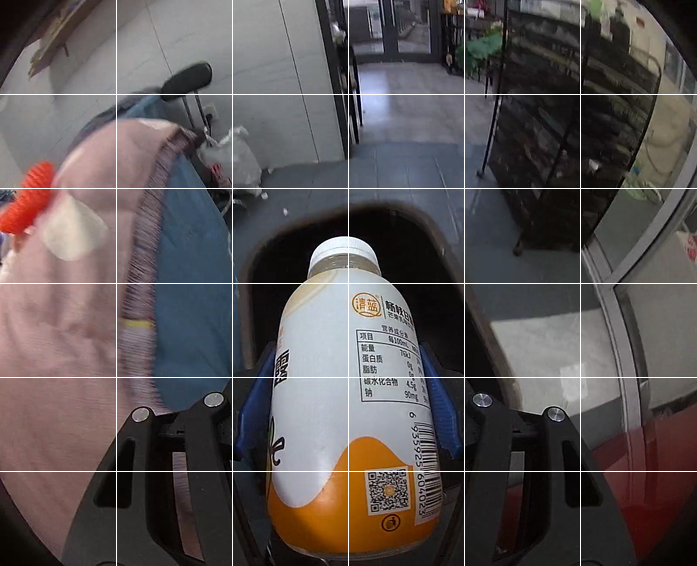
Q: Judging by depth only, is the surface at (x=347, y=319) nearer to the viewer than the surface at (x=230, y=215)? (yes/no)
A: yes
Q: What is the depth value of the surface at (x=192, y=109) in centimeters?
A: It's roughly 87.9 centimeters from the lens.
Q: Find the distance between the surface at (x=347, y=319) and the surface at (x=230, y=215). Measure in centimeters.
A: Approximately 123.7 centimeters.
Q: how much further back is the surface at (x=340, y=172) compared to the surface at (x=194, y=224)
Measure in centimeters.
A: That's about 85.7 centimeters.
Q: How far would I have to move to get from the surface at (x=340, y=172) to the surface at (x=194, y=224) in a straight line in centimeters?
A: approx 97.8 centimeters
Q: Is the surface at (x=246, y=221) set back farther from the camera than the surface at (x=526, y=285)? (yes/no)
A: yes
